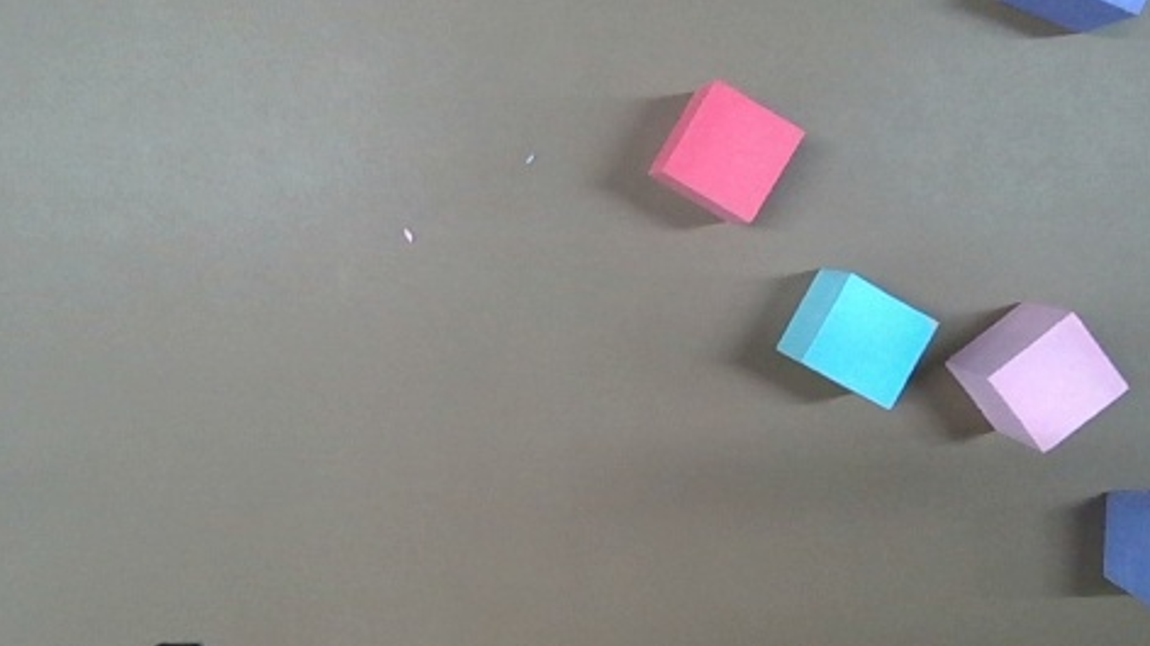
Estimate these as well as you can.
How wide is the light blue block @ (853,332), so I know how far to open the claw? 7.5 cm
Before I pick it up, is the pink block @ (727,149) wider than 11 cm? Nope
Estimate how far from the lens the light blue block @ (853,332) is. 54.7 cm
